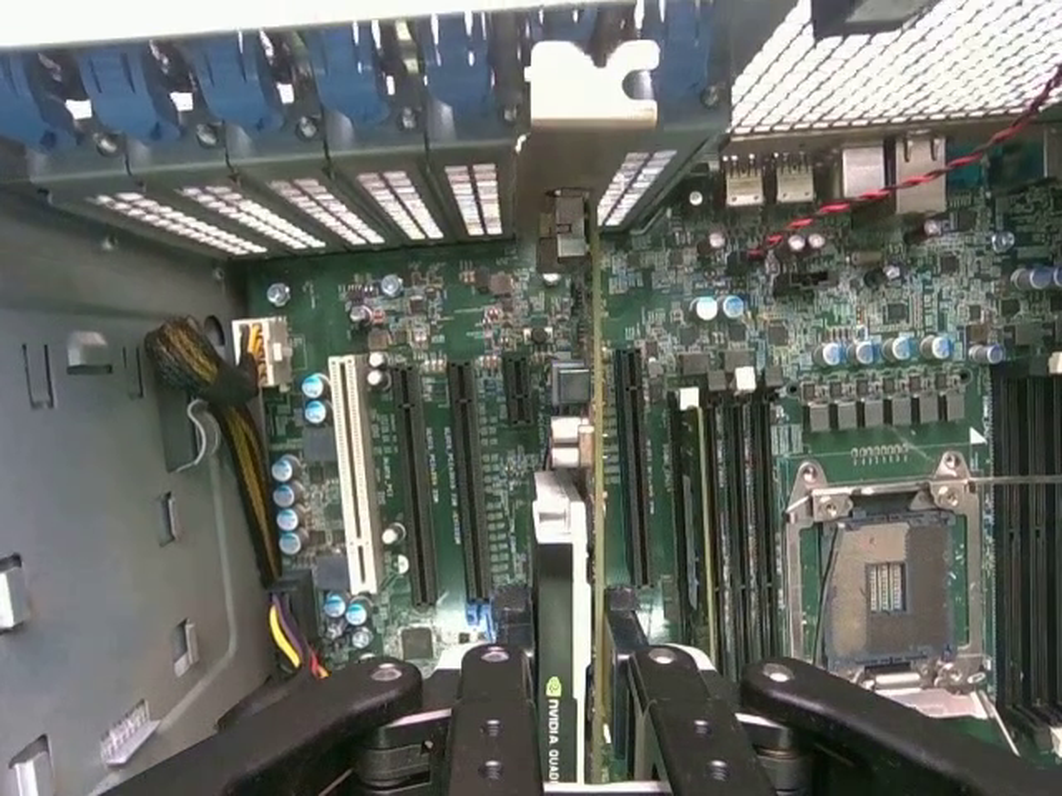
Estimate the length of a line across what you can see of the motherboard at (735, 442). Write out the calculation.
Actual size: about 28.8 cm
Endpoints: (269, 442), (1036, 442)
Apparent size = 1036 - 269 = 767 px
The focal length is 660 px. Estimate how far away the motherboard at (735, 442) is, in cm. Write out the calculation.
Distance = focal length * actual size / apparent size = 660 * 28.8 / 767 = 24.8 cm
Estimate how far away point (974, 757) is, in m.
0.080
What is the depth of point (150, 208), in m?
0.155
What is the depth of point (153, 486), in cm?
18.0
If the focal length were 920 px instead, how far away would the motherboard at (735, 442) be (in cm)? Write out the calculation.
Distance = focal length * actual size / apparent size = 920 * 28.8 / 767 = 34.5 cm
